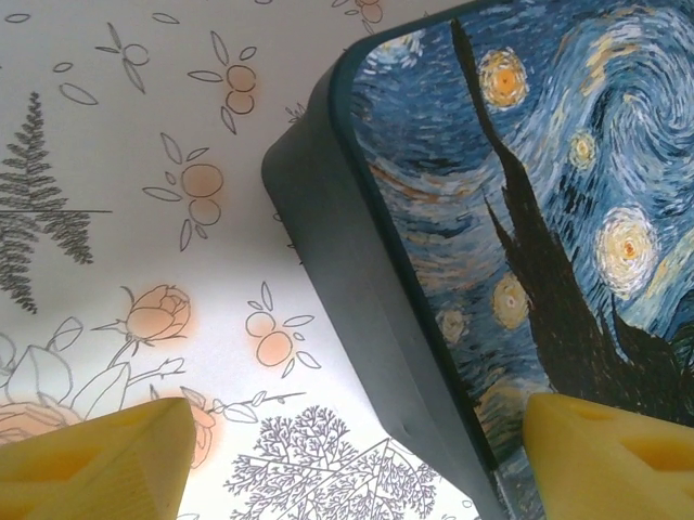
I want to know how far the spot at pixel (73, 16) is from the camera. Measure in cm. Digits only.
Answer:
12.1
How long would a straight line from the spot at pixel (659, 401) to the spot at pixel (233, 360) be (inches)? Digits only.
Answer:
4.9
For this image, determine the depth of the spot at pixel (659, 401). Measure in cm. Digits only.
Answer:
11.2
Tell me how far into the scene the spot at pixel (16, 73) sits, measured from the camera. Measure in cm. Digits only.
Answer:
11.6
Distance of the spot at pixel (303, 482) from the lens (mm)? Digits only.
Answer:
151
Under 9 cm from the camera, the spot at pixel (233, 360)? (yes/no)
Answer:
no
